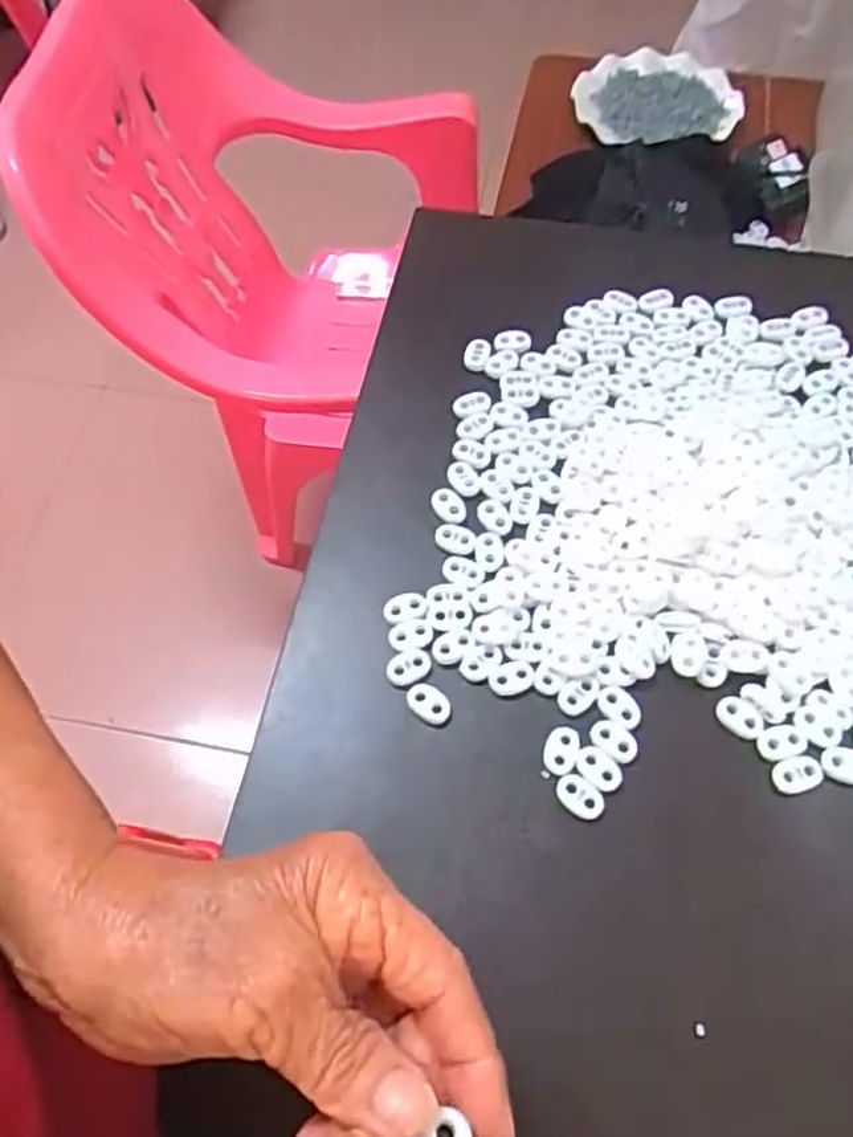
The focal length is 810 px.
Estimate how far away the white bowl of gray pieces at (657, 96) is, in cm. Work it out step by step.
Opposite edges: (571, 100), (740, 92)
Physical span ≈ 19.4 cm
Span in the image = √((740 − 571)² + (100 − 92)²) = 169 px
Depth = focal length × physical span ÷ span in the image = 810 × 19.4 ÷ 169 = 93.0 cm
